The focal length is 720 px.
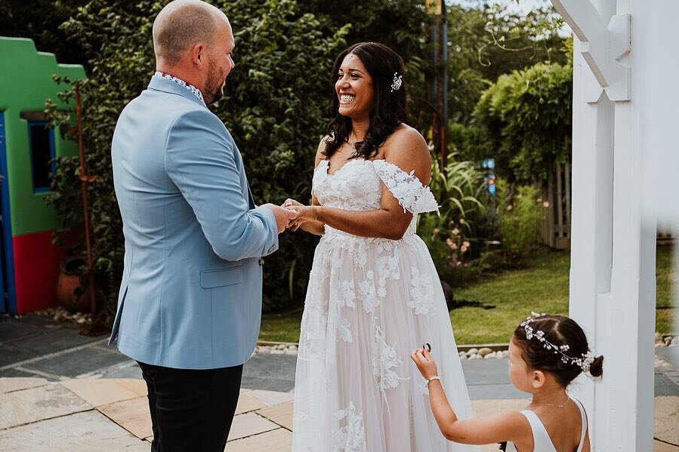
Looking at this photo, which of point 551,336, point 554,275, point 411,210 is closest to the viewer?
point 551,336

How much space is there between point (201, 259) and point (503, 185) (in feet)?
26.8

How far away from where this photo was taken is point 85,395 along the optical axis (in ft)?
14.2

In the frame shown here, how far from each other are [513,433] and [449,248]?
5.68m

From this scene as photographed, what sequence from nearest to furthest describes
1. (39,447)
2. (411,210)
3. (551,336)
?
1. (551,336)
2. (411,210)
3. (39,447)

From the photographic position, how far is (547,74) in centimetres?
874

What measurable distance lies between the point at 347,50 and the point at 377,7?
23.6 ft

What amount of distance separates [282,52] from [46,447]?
405 cm

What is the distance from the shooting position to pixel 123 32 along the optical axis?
6506mm

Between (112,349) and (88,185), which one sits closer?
(112,349)

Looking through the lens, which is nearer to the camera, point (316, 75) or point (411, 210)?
point (411, 210)

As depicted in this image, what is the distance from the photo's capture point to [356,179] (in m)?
2.62

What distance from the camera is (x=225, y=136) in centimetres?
200

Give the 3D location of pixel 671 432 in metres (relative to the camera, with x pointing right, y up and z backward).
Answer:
(1.57, -0.98, -3.47)

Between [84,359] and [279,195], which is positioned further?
[279,195]

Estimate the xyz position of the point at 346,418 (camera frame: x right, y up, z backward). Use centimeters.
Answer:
(3, -72, -271)

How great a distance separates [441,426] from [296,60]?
4.92 meters

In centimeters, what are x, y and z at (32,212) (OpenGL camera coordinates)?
(-303, 13, -701)

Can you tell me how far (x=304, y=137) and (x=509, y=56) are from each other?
13.2m

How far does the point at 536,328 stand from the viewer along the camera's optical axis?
2.06 meters

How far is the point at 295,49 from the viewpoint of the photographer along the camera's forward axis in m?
6.57

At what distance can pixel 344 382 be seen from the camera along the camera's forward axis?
271 cm

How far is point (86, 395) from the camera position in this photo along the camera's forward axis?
171 inches
